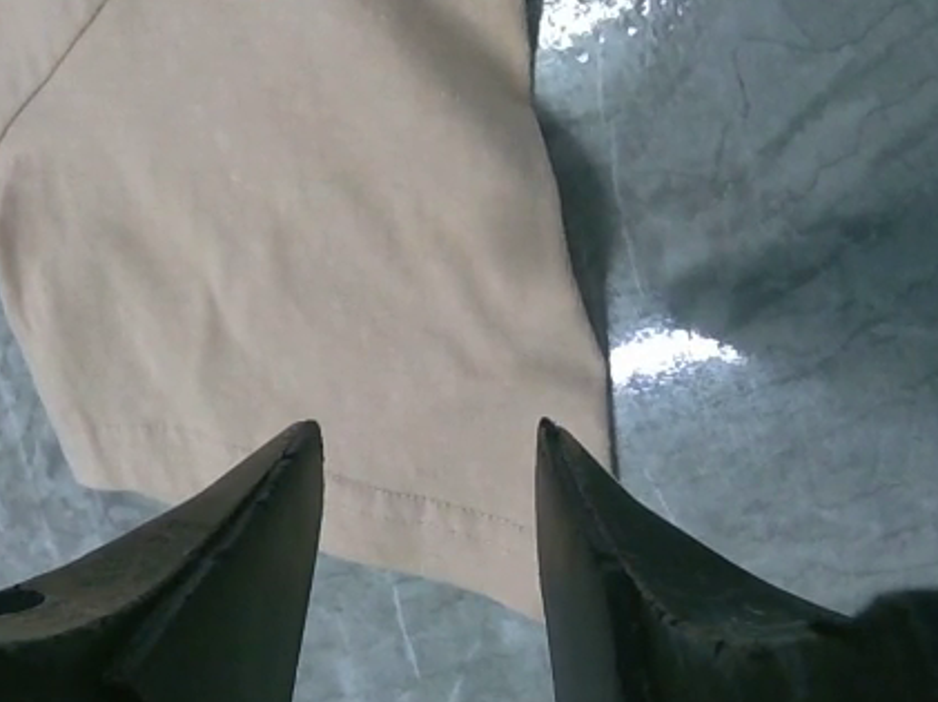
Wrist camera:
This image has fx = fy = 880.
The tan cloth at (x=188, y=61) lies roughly 0.116 meters from the fingertips.
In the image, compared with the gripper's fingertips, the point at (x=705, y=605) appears lower.
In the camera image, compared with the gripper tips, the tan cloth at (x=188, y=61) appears higher.
